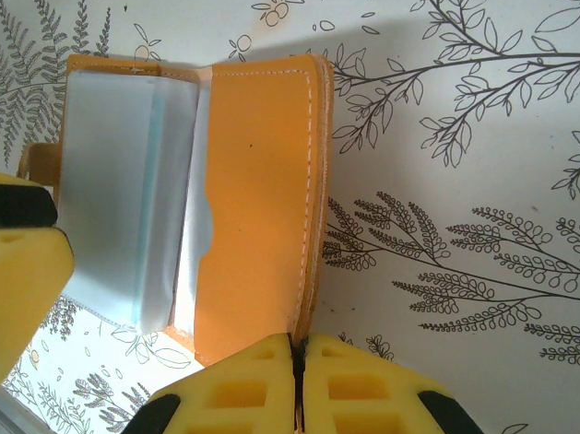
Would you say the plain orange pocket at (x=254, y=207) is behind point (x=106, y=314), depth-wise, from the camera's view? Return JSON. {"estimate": false}
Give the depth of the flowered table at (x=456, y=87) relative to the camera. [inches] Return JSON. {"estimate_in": 4}
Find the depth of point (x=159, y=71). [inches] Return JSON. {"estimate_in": 6}
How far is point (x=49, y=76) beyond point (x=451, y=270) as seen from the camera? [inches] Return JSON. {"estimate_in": 3}
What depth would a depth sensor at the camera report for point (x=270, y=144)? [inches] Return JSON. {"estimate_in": 4}
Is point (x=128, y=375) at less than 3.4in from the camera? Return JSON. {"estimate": false}
